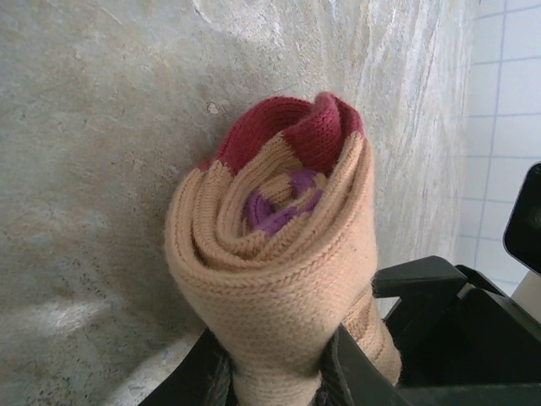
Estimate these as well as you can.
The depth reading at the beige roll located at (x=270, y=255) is 0.07 m.
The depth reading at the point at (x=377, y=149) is 0.20 m.
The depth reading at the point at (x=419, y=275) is 0.14 m.
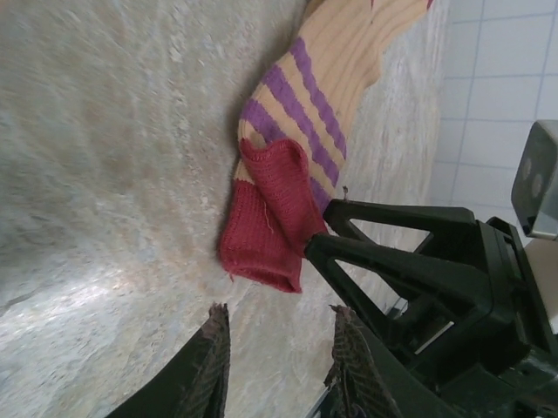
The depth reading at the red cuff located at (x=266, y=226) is 0.18 m.
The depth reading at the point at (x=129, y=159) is 0.12 m.
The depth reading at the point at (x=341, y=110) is 0.22 m.
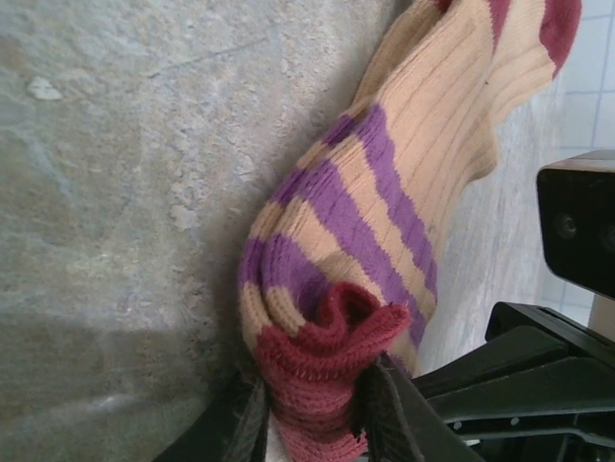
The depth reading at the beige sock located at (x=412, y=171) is 0.13 m.
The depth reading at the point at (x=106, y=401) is 0.07 m.
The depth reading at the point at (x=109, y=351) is 0.07 m.
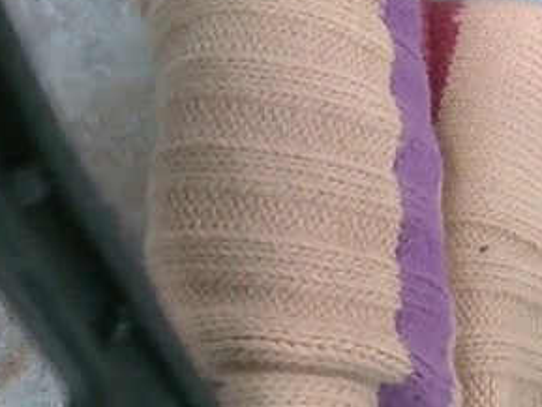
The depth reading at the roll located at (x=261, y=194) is 0.09 m.
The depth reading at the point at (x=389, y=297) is 0.09 m.
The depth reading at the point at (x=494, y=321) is 0.11 m.
